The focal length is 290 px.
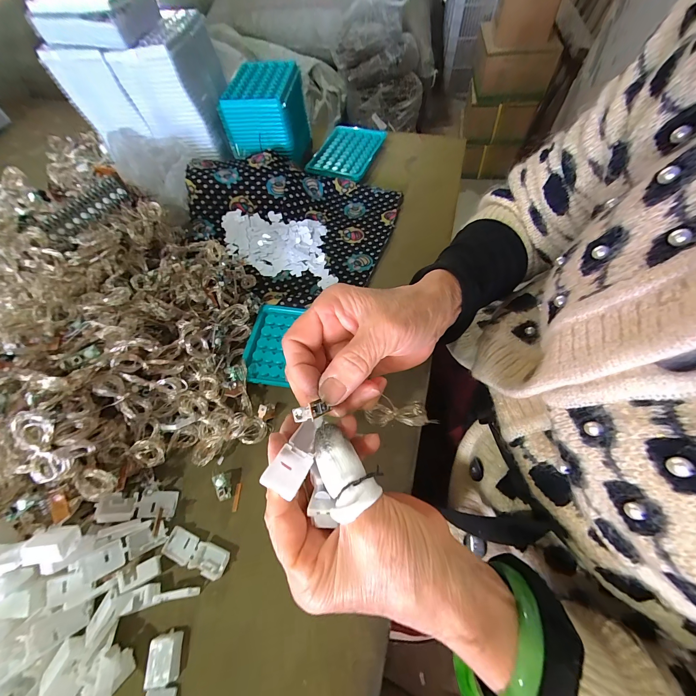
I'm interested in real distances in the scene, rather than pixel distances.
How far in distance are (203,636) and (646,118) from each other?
17.74 inches

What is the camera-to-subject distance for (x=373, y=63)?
49.20 inches

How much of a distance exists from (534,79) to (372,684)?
1928 mm

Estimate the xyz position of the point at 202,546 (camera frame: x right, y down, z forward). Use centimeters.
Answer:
(-11.7, 16.0, 23.5)

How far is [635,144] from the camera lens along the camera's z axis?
0.584 ft

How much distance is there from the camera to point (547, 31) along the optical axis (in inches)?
46.95

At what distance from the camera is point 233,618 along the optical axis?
0.219m

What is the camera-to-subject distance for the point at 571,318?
177 mm

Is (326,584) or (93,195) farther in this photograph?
(93,195)

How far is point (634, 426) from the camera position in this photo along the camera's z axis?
0.476 feet

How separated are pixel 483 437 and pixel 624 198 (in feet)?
0.695

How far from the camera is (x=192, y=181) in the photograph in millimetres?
391

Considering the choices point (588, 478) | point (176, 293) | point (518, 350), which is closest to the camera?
point (588, 478)

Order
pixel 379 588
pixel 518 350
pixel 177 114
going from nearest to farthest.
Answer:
pixel 379 588 → pixel 518 350 → pixel 177 114

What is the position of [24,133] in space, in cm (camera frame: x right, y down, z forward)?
(-68.5, -45.5, 61.8)

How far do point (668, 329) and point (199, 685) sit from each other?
35.3cm

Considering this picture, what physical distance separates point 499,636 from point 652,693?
0.298 feet

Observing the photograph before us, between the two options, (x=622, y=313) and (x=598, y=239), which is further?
(x=598, y=239)

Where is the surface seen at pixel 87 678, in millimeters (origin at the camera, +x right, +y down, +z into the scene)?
(-171, 217, 192)

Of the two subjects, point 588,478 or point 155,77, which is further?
point 155,77

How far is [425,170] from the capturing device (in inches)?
19.19

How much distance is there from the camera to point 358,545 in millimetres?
147

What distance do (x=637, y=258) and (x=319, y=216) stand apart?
36.0 centimetres
